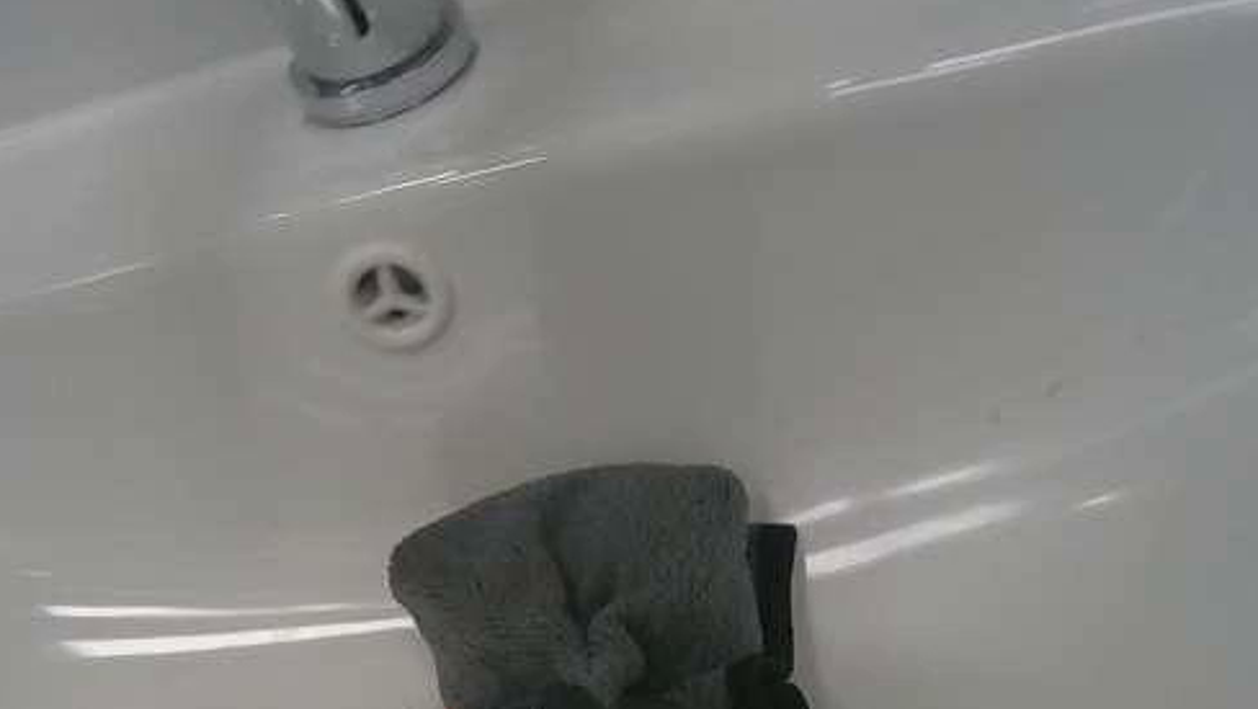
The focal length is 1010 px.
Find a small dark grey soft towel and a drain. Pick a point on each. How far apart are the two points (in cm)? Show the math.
Small dark grey soft towel: at (599, 581), depth ≈ 22.8 cm
Drain: at (398, 305), depth ≈ 23.8 cm
Offset in the image plane ≈ 8.0 cm
Depth offset = 23.8 − 22.8 = 1.0 cm
Straight-line distance = √(offset in the image plane² + depth offset²) = √(8.0² + 1.0²) = 8.1 cm
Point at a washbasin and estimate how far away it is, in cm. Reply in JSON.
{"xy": [942, 197], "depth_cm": 20.8}
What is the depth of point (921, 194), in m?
0.21
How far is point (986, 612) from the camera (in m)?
0.24
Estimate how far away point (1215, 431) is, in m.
0.22
